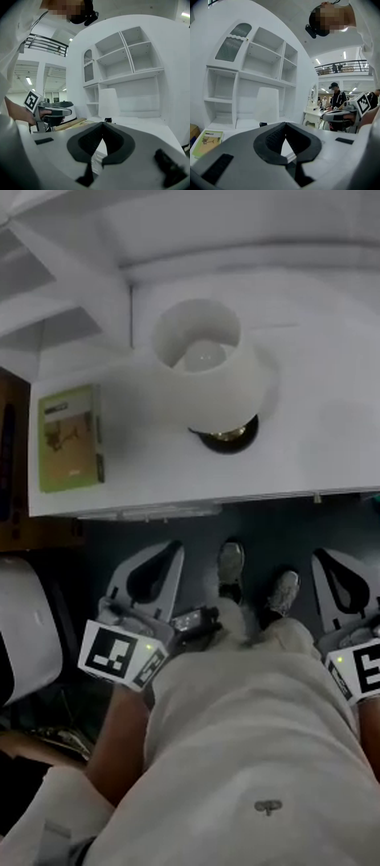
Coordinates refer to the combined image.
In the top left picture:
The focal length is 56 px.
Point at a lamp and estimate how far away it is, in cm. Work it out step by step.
Position in the image: (107, 104)
Opposite edges: (98, 105), (118, 105)
Size in the image = 118 − 98 = 20 px
Actual size ≈ 12.5 cm
Depth = focal length × actual size / size in the image = 56 × 12.5 / 20 = 35.0 cm
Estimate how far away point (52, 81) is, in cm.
318.9
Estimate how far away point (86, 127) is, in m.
0.08
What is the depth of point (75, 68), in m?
1.38
